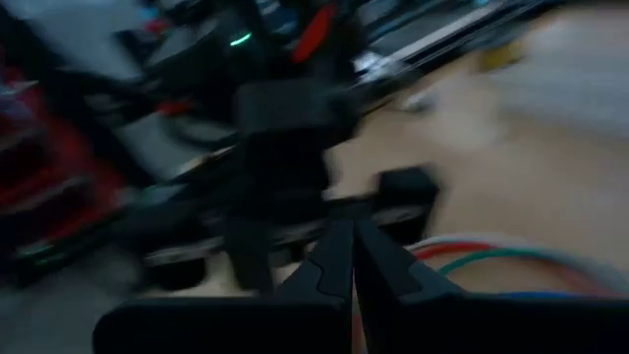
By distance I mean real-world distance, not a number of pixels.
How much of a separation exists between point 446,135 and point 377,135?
9.5 cm

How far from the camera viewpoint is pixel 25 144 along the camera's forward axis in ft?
5.640

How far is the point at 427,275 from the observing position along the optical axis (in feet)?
0.220

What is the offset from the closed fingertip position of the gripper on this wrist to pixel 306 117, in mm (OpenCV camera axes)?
(-17, -48, 48)

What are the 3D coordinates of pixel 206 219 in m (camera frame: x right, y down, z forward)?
(-0.066, 0.026, 0.189)

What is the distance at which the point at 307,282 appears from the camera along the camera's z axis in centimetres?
6.4

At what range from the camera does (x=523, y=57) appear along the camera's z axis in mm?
441

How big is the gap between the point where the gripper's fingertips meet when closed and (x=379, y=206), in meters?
0.102

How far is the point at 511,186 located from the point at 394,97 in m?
0.268

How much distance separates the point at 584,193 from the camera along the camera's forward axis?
237mm

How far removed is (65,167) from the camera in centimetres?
180.1

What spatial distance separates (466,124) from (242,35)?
0.291m

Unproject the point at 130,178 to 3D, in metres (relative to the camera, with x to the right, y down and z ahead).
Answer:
(-0.285, 0.003, 0.480)

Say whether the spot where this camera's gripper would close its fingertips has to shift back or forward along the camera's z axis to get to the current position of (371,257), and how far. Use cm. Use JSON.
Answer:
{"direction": "back", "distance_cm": 3.2}

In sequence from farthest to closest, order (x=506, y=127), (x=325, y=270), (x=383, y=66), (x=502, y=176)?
(x=383, y=66)
(x=506, y=127)
(x=502, y=176)
(x=325, y=270)

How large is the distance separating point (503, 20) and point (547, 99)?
32.2cm

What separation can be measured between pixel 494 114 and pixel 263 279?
32.3cm

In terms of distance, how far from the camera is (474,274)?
22.2 cm

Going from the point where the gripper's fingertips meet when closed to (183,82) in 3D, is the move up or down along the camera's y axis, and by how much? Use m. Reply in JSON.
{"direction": "up", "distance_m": 0.075}

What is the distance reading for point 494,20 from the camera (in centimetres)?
55.1

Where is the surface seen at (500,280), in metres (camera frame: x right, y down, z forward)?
(0.121, 0.069, 0.211)

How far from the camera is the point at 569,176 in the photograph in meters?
0.254

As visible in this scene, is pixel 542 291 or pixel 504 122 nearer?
pixel 542 291

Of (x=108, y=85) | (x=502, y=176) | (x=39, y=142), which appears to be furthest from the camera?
(x=39, y=142)

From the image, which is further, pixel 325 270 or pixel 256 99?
pixel 256 99

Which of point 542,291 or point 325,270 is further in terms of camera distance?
point 542,291

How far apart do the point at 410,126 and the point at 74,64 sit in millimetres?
443
